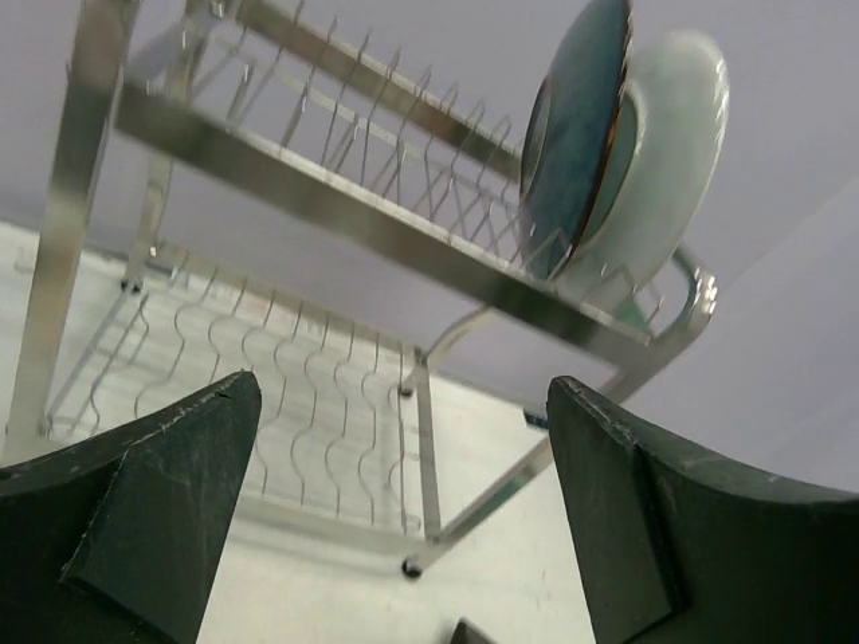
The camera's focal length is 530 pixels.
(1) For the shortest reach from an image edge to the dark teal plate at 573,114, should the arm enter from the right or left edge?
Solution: right
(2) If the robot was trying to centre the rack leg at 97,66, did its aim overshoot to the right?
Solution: yes
